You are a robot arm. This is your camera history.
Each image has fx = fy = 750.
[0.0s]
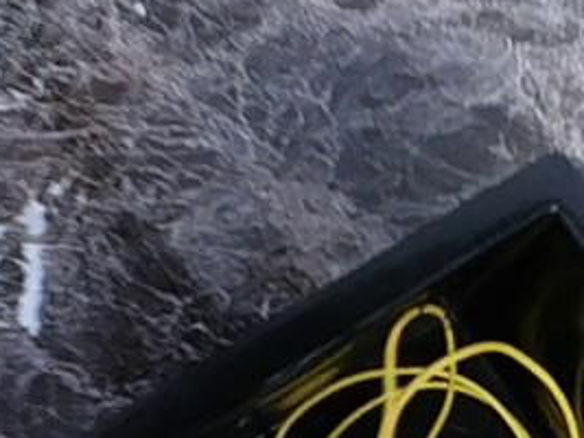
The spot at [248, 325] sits 204 mm from the camera.
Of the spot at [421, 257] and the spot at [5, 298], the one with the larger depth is the spot at [5, 298].
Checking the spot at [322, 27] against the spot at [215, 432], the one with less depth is the spot at [215, 432].
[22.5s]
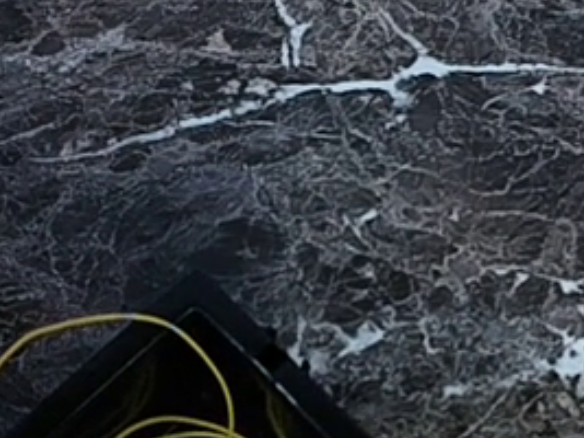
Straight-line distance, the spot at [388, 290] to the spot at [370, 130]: 81 mm.
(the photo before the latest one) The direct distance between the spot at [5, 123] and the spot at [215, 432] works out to 141 mm.
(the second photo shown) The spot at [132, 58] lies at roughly 359 mm from the camera.
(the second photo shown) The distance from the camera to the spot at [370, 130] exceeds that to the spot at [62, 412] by 149 mm.
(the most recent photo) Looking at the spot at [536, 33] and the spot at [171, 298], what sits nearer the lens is the spot at [171, 298].
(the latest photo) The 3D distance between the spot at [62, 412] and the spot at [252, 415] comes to 66 mm.
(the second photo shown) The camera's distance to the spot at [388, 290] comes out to 304 mm.
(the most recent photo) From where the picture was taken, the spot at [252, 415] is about 237 mm away.
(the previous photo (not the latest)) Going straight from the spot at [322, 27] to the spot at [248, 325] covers 100 mm.
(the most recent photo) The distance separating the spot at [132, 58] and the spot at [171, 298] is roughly 183 mm.
